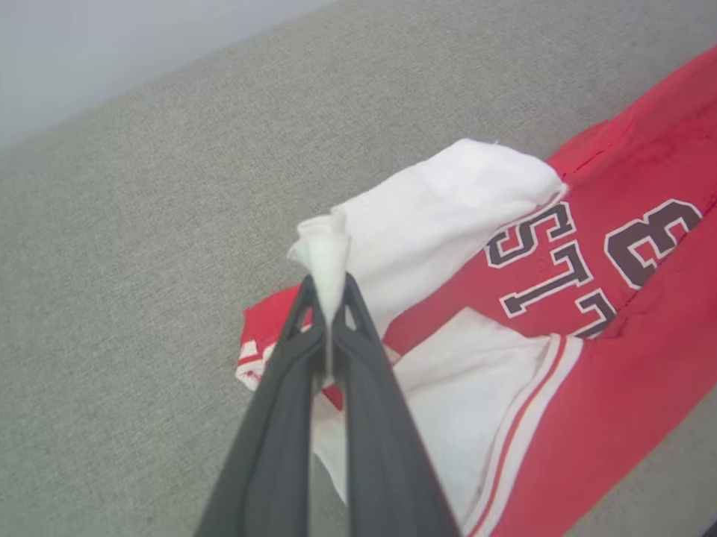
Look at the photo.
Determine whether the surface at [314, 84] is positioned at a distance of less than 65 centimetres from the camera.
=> yes
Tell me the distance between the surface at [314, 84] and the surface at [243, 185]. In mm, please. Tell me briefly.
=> Going straight from the surface at [314, 84] to the surface at [243, 185] covers 117 millimetres.
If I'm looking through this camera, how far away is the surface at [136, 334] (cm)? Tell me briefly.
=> Looking through the camera, the surface at [136, 334] is about 22.1 centimetres away.
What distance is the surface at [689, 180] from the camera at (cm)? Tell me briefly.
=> Measured from the camera, the surface at [689, 180] is 26.1 centimetres away.
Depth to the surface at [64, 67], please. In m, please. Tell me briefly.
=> The surface at [64, 67] is at a depth of 0.412 metres.
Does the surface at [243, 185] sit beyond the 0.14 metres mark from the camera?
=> yes
